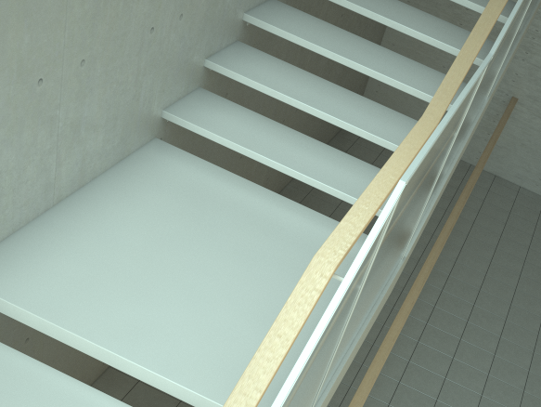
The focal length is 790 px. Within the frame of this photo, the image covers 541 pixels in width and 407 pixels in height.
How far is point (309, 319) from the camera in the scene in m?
3.68

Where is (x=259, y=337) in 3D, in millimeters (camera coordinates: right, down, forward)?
(-49, 555, 3451)

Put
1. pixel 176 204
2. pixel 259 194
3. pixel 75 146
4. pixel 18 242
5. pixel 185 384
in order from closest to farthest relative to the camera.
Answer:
pixel 185 384 < pixel 18 242 < pixel 75 146 < pixel 176 204 < pixel 259 194

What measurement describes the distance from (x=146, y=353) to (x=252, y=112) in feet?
7.34

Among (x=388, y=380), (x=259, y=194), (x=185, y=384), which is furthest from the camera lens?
(x=388, y=380)

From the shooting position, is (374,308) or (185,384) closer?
(185,384)

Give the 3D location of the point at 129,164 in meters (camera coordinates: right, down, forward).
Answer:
(-0.74, -0.19, 4.46)

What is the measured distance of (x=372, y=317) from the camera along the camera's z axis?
3743 mm

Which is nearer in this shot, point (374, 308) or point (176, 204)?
point (374, 308)

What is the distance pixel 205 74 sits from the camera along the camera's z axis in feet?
17.1

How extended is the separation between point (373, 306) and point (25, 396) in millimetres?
1640

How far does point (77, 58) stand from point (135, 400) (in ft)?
7.59

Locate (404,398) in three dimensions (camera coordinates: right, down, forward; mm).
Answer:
(1028, 1417, 5935)

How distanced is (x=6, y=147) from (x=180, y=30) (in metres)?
1.52

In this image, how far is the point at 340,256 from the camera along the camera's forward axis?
8.56ft

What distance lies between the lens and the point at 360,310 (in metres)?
3.08

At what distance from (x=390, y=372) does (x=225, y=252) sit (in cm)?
271

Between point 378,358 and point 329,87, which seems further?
point 329,87

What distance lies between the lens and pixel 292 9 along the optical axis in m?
5.80

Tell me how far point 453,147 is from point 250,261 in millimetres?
1148

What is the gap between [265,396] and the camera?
3123 mm

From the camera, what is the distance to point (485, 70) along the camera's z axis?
381 centimetres

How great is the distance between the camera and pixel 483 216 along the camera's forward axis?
908cm
